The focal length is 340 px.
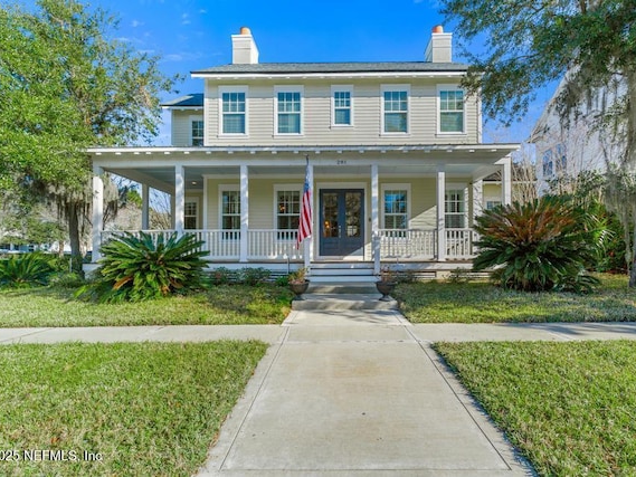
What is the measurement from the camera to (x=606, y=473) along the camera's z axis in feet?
6.49

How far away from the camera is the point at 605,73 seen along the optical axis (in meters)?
6.52

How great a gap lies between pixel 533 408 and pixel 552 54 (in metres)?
6.54

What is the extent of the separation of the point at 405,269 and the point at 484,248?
2238mm

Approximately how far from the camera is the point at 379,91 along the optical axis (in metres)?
11.6

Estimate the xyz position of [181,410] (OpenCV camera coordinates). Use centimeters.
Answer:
(-110, 139, 283)

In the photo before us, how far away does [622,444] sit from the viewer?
222cm

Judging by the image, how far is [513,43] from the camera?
304 inches

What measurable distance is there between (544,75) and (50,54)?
49.1ft

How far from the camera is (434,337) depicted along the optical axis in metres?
4.83

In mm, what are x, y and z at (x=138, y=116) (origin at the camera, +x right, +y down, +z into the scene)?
(-7222, -4916, 14184)

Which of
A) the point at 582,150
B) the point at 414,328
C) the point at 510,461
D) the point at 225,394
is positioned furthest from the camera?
the point at 582,150

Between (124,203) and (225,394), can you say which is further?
(124,203)

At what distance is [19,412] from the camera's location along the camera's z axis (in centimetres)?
288

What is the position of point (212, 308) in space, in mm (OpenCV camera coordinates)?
(-2008, 1354, 6701)

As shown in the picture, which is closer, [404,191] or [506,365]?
[506,365]

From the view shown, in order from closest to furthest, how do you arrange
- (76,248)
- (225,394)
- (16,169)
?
(225,394)
(16,169)
(76,248)

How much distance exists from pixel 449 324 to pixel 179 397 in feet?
13.8

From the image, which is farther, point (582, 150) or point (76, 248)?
point (582, 150)

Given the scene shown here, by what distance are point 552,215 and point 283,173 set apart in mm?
7731

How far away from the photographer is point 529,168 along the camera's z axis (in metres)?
16.4

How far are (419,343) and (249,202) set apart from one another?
8820mm

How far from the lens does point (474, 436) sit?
2.48m
